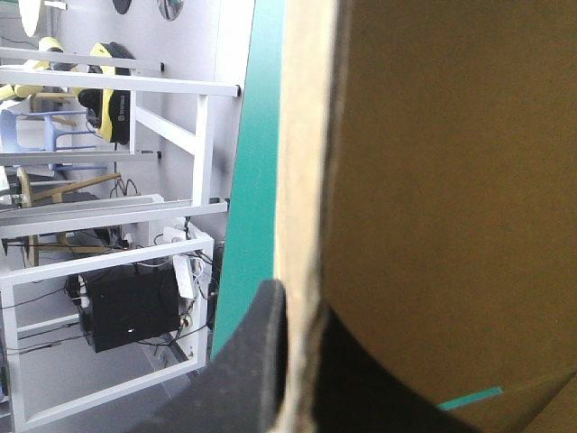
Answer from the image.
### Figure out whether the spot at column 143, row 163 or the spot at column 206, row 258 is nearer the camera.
spot at column 206, row 258

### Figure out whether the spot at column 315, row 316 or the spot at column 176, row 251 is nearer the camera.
spot at column 315, row 316

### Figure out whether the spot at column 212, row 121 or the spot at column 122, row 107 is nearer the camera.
spot at column 212, row 121

